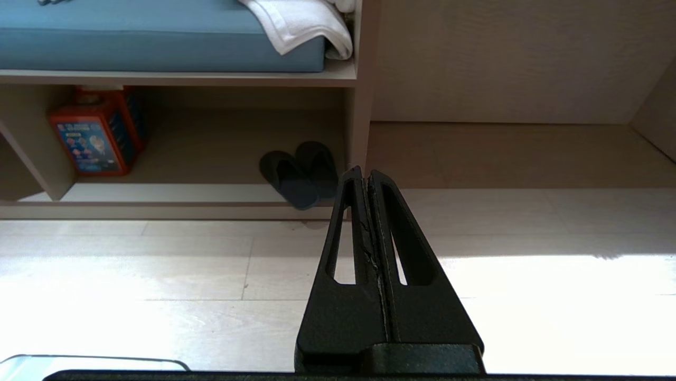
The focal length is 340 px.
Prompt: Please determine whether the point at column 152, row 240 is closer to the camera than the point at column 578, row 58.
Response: yes

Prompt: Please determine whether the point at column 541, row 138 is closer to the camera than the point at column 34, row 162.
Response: no

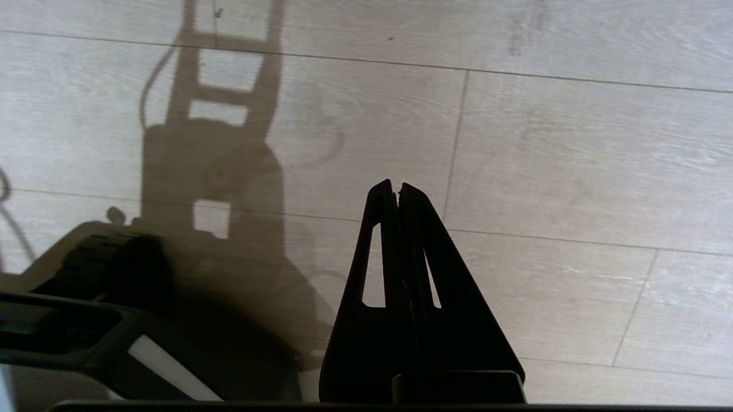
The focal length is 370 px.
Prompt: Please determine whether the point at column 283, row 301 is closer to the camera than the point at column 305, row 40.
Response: no

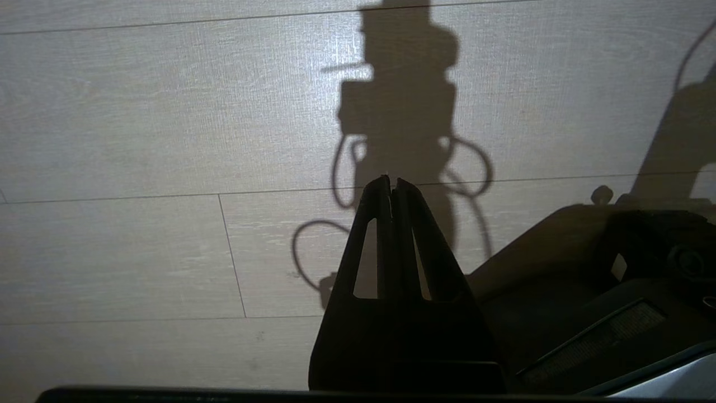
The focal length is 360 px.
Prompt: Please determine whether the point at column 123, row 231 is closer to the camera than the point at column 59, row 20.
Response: no

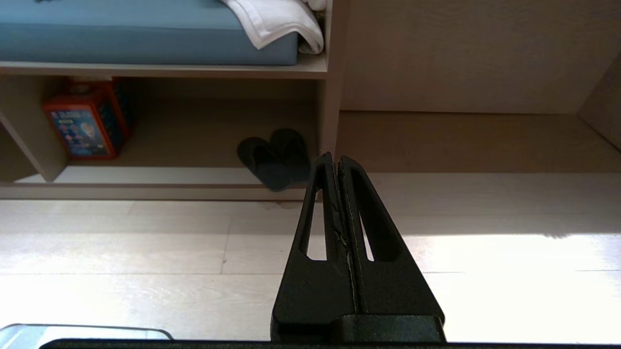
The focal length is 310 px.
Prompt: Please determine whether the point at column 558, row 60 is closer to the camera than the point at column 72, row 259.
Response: no

